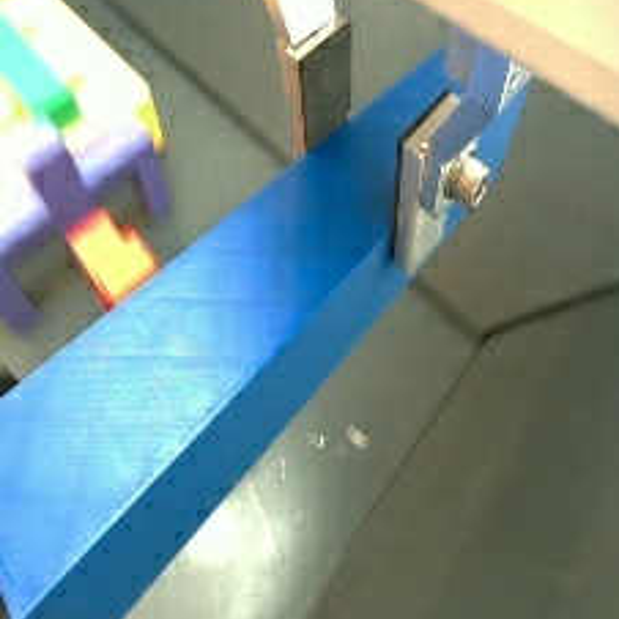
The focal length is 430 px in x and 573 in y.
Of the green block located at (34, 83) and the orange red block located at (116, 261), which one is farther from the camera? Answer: The green block is the farther one.
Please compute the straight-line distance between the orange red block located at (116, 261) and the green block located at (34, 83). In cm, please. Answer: roughly 21.1 cm
